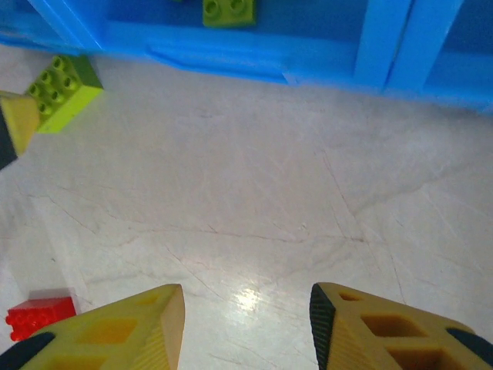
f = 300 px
> To slip past the green brick at (62, 92) without contact, should the gripper travel along the right or left part of the frame?
Right.
> From the camera's view, which way, left or right, would the red brick at (38, 314) need to slide to meet the gripper?
Right.
> Facing the same way as the lens, would the green brick at (62, 92) be off to your right or left?
Left.
